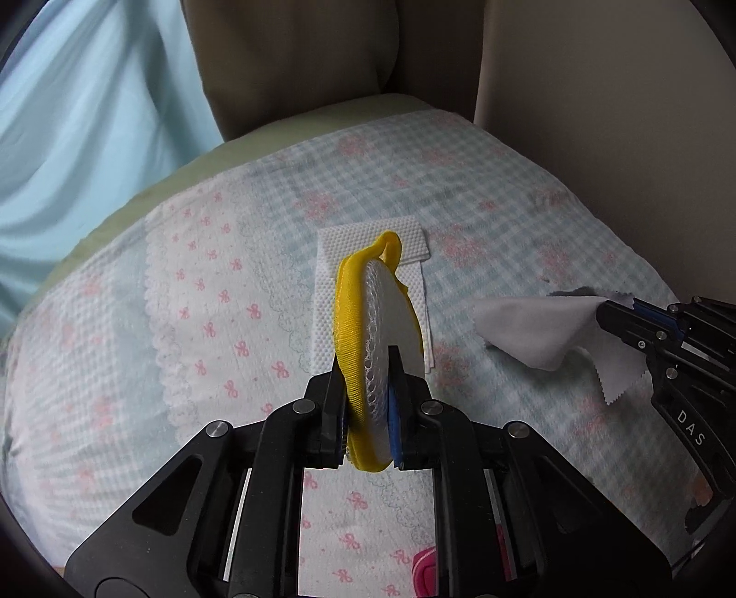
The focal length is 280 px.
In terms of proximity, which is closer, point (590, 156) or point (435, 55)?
point (590, 156)

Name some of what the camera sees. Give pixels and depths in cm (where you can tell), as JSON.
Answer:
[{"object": "bow-print cloth", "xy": [206, 299], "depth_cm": 25.2}, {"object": "white textured cloth", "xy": [366, 240]}]

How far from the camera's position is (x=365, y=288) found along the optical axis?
4.12 inches

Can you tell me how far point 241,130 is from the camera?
0.460m

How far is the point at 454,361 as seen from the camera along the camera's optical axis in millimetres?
212

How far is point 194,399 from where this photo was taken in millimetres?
201

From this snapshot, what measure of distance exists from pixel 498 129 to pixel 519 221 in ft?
1.304

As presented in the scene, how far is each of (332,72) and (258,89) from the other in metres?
0.139

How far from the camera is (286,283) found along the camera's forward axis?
258 mm

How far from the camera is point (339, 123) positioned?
0.408m

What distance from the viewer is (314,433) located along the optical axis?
0.073m

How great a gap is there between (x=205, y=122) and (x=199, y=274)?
499mm

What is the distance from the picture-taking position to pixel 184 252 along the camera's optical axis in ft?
0.933

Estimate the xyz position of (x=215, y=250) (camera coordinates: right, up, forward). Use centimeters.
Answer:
(-17.1, 3.4, 28.3)

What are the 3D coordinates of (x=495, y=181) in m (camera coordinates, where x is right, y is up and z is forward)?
(0.160, 0.126, 0.317)

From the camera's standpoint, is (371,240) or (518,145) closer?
(371,240)

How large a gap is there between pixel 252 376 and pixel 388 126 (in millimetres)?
380

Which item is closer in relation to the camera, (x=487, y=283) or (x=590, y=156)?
(x=487, y=283)
